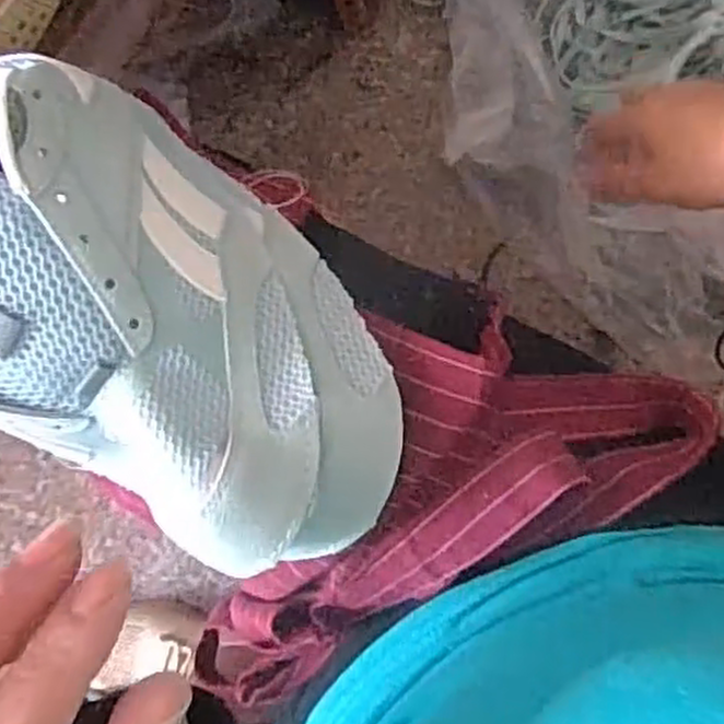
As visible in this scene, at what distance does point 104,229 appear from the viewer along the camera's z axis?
0.303 metres

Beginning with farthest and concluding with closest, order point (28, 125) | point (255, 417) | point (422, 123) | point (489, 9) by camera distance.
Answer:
1. point (422, 123)
2. point (489, 9)
3. point (255, 417)
4. point (28, 125)

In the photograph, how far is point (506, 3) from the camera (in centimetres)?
65.7

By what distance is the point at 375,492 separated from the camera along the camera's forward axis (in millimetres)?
334

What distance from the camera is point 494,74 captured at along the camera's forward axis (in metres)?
0.674

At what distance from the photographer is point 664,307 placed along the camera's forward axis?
70.8 centimetres

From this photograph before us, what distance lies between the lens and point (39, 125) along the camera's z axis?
0.953 feet

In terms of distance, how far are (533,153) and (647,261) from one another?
13.0 cm

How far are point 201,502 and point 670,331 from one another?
51.9 cm

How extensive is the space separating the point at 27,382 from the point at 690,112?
1.135ft

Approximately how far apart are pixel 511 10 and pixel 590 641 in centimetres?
50.7

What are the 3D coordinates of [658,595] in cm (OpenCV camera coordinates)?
(11.0, 8.6, 32.9)

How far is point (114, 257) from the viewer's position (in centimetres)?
30.4

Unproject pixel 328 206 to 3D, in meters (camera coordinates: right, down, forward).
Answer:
(-0.032, -0.149, 0.794)

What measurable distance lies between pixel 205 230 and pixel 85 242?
47 millimetres

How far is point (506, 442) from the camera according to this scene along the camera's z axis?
353 mm

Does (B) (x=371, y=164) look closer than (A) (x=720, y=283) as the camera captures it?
No

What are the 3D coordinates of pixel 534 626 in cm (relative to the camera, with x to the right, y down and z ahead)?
(6.6, 10.0, 33.8)

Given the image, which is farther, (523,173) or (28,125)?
(523,173)

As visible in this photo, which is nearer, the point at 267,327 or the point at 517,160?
the point at 267,327

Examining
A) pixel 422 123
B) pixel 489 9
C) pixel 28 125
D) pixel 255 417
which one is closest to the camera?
pixel 28 125

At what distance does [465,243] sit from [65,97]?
513 mm

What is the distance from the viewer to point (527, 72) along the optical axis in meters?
0.669
